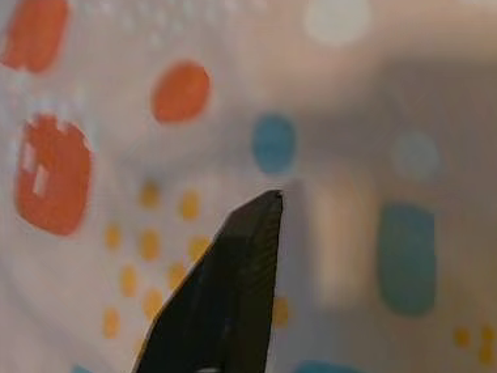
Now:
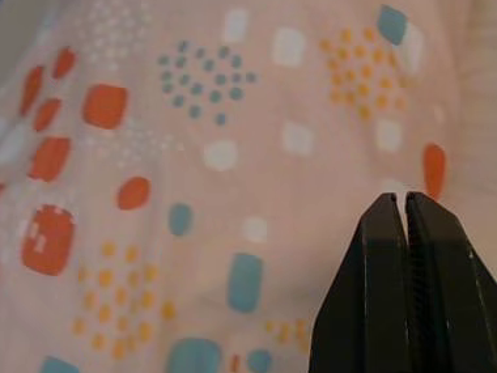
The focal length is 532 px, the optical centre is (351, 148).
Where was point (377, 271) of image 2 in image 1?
on the gripper
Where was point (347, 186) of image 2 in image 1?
out of view
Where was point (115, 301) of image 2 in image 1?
[171, 288]
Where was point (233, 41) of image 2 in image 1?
out of view
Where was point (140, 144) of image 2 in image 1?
[185, 0]
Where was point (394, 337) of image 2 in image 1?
on the gripper
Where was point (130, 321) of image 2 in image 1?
hidden
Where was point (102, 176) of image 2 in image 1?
[126, 61]
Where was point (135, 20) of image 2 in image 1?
out of view
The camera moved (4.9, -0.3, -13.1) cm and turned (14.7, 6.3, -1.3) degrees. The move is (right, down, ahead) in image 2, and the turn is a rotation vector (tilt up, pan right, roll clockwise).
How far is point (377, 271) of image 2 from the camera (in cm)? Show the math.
Match in image 1: it moves with the camera, so can't triangulate
Depth ~ 8.0 cm
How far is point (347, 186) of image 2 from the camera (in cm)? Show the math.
Match in image 1: out of view, so can't triangulate
Depth ~ 28.4 cm
